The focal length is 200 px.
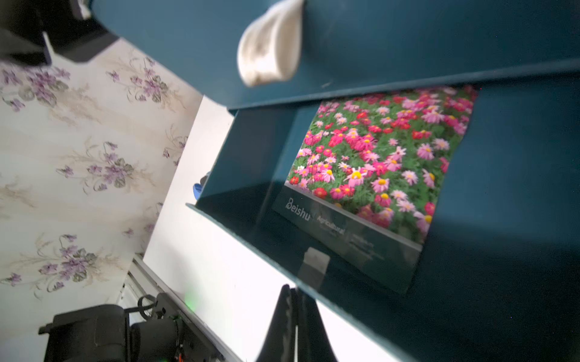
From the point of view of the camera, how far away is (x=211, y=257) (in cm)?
34.0

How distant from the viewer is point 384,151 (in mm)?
126

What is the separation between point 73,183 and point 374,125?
0.616 m

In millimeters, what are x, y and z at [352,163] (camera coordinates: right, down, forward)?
(42, -10, 138)

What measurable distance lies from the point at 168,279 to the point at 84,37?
40.4 centimetres

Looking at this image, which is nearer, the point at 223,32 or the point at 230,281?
the point at 223,32

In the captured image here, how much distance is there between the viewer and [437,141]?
111 mm

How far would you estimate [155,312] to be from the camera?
352 millimetres

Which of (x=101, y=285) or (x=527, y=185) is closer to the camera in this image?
(x=527, y=185)

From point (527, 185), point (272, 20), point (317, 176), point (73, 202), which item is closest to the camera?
point (272, 20)

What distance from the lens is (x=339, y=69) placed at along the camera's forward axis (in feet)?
0.255

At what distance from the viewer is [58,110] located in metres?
0.423

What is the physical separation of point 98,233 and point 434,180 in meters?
0.656

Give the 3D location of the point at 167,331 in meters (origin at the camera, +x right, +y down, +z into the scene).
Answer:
(-0.183, 0.210, 0.301)

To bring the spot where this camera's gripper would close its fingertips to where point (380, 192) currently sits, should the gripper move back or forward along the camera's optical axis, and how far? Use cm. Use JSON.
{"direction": "forward", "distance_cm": 2.6}

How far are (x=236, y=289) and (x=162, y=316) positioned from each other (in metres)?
0.170

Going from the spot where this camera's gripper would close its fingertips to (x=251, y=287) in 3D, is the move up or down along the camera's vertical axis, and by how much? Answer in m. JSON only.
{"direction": "down", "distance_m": 0.083}

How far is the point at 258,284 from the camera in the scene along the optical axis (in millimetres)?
267

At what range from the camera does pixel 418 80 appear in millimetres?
73

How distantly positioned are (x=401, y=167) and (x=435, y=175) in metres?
0.017

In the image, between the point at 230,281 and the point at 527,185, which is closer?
the point at 527,185

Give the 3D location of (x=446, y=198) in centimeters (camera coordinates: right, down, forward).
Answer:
(8.2, 0.9, 10.7)

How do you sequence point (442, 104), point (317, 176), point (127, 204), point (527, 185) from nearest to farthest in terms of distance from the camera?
point (527, 185), point (442, 104), point (317, 176), point (127, 204)

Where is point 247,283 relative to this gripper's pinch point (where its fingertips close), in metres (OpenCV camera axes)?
(-0.059, 0.082, 0.183)

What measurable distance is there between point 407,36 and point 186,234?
44.6 centimetres

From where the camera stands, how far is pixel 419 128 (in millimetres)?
117

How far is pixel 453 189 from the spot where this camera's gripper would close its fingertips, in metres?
0.097
